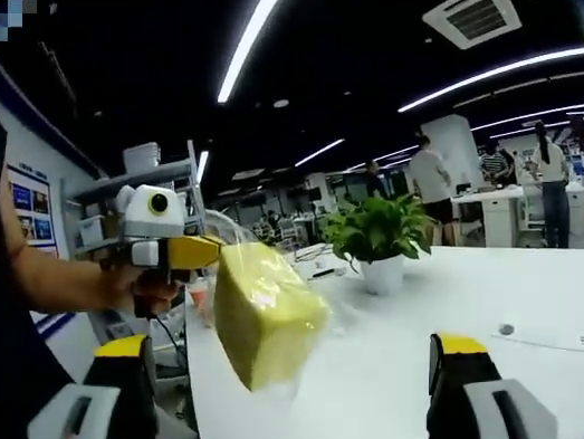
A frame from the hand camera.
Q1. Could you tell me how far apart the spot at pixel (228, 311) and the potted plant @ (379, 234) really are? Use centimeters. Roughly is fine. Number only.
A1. 60

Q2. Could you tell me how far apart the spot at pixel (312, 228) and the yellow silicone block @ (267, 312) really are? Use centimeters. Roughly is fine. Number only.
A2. 573

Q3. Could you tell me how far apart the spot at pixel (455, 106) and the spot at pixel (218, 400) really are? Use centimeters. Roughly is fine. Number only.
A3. 565

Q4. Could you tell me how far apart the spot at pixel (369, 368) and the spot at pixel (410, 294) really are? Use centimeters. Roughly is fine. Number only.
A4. 35

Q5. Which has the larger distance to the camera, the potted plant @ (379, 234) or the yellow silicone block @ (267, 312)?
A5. potted plant

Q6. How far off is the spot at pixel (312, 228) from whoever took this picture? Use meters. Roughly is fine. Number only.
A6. 5.81

